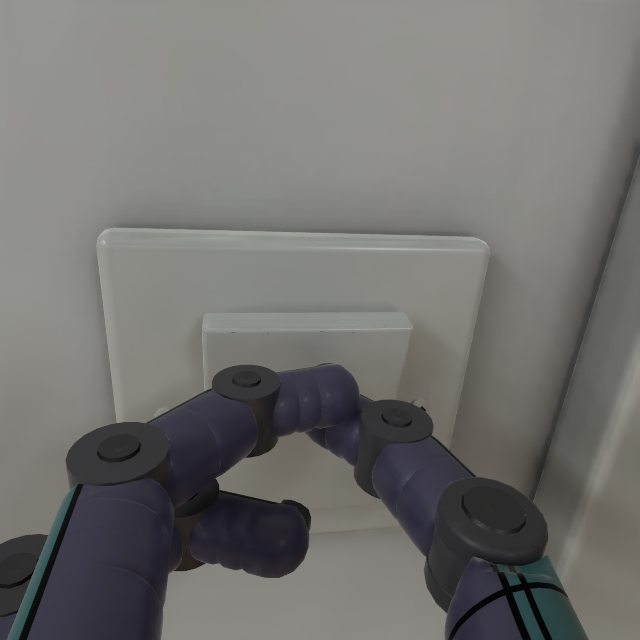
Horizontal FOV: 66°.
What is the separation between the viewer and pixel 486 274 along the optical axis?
12.4cm

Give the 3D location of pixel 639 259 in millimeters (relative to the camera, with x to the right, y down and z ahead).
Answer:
(75, -14, 116)

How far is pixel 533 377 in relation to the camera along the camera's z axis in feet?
0.46

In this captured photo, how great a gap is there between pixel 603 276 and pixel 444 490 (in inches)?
3.55

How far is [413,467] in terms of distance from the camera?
72 millimetres

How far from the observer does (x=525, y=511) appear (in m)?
0.06

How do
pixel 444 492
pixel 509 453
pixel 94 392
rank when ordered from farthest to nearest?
pixel 509 453
pixel 94 392
pixel 444 492

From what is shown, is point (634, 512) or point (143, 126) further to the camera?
point (634, 512)

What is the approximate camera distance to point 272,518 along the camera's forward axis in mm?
71

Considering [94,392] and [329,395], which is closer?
[329,395]

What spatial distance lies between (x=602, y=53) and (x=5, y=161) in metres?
0.13

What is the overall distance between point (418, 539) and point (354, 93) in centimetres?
8.5

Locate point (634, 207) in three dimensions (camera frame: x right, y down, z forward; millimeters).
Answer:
(75, -27, 117)

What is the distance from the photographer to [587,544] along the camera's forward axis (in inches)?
5.49

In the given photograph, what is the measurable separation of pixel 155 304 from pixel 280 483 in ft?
0.18

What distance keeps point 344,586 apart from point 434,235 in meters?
0.12

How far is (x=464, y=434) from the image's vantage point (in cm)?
14.4

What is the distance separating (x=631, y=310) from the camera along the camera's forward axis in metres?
0.12

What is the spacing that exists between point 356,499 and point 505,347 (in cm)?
5.7

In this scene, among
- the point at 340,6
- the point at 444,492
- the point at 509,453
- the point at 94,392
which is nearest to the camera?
the point at 444,492

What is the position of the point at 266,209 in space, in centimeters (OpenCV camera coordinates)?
(-1.2, -2.4, 10.9)

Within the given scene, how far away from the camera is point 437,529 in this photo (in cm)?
6.3
